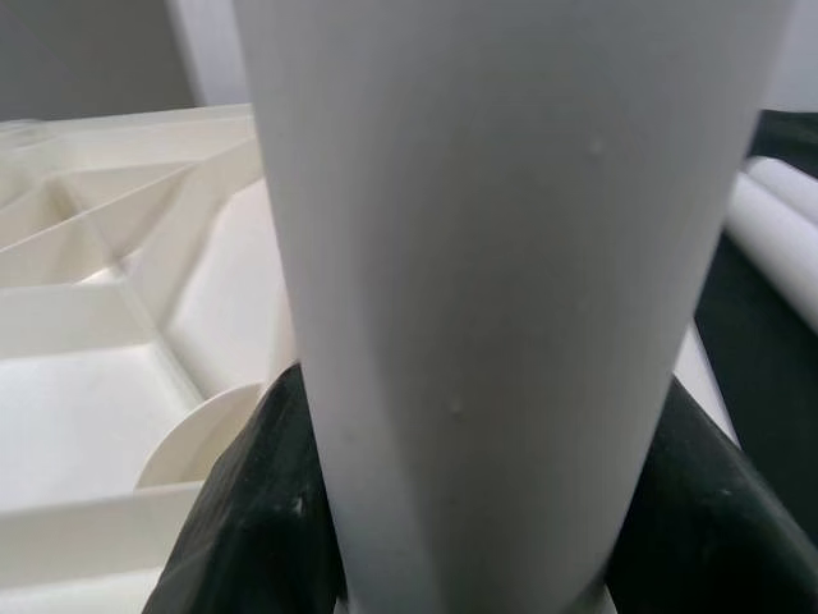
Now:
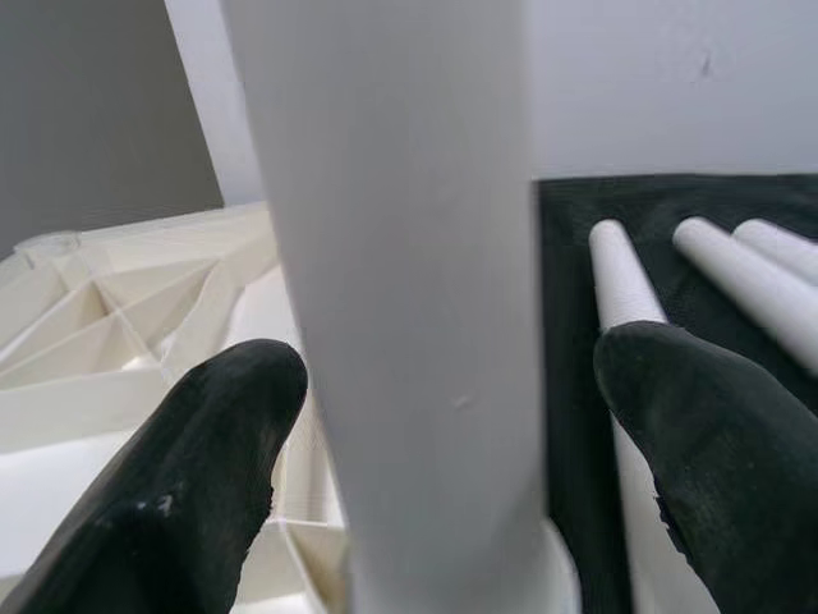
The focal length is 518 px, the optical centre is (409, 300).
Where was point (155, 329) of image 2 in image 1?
[123, 237]
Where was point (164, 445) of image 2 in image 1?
on the gripper
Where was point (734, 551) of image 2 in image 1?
on the gripper
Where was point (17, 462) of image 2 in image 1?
out of view
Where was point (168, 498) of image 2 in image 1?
on the gripper
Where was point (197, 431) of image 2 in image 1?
on the gripper
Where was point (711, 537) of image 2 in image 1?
on the gripper
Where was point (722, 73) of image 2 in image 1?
out of view
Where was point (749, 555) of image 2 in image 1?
on the gripper
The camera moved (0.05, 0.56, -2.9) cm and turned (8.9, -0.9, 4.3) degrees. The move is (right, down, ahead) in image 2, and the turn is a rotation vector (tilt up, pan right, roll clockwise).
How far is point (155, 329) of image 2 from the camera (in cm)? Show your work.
In image 1: (123, 237)
Lens distortion: small
With the camera's turn undone = (123, 237) rotated by (-8.9, 0.9, -4.3) degrees = (134, 339)
Parallax in x = 134 - 155 = -21 px
Pixels from centre = 134 - 409 = -275 px
Depth = (focal length * move right - pixels from centre * move ahead) / parallax = (518 * 0.05 - (-275) * (-2.9)) / (-21) = (25.9 - 797.5) / (-21) = -771.6 / (-21) = 36.7 cm
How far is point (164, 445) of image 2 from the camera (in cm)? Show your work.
In image 1: it moves with the camera, so can't triangulate
Depth by eye: about 6.3 cm
